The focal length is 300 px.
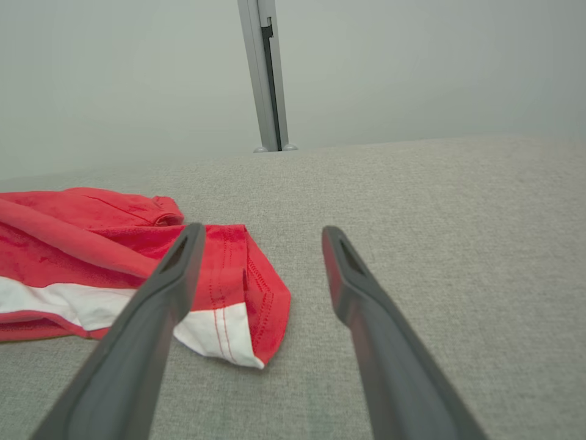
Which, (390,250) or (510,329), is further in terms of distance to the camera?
(390,250)

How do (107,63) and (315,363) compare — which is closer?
(315,363)

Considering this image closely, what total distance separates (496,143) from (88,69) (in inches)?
30.94

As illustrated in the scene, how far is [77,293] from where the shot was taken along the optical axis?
18.7 centimetres

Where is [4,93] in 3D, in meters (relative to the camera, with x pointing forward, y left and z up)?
(0.659, 0.720, 0.318)

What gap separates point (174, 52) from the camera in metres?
0.597

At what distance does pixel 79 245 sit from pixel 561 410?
11.09 inches

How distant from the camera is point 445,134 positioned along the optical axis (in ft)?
2.188

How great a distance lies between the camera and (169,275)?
8.0cm

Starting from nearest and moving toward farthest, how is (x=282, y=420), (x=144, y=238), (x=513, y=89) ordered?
(x=282, y=420) < (x=144, y=238) < (x=513, y=89)

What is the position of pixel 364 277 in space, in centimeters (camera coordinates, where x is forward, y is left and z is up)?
(8.6, -2.0, -1.6)

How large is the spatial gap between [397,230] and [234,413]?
17.5cm

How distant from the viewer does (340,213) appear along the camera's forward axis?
271 mm

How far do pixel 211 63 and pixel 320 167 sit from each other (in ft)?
1.372

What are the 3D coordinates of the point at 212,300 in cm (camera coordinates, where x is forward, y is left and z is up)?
(15.6, 4.3, -4.2)

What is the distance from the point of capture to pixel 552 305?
0.188m

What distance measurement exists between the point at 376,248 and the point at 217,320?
0.443 ft

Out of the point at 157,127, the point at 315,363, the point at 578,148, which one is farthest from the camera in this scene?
the point at 157,127

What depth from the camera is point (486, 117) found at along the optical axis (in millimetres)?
640

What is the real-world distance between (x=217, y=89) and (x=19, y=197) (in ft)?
1.602

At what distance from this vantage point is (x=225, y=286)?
15.8cm

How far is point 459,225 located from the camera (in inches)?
9.79

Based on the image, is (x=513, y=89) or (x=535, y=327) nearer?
(x=535, y=327)
